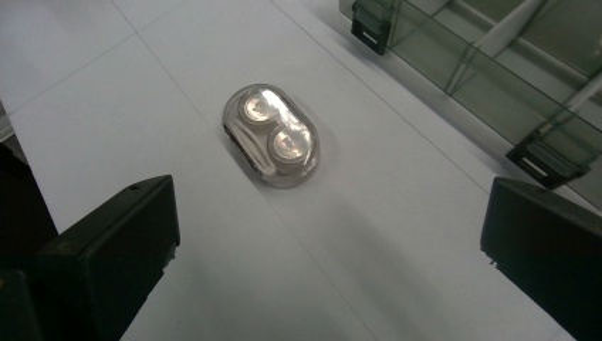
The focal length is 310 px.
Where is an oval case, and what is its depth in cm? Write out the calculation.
Position in the image: (274, 135)
Endpoints: (237, 92), (308, 177)
Size in pixels = sqrt((308 - 237)**2 + (177 - 92)**2) = 111 px
Real size ~ 6.5 cm
Depth = focal length * real size / size in pixels = 310 * 6.5 / 111 = 18.2 cm
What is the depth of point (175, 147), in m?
0.192
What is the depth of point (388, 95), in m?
0.188
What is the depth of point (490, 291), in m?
0.145
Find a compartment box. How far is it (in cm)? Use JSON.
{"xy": [497, 64], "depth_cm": 13.8}
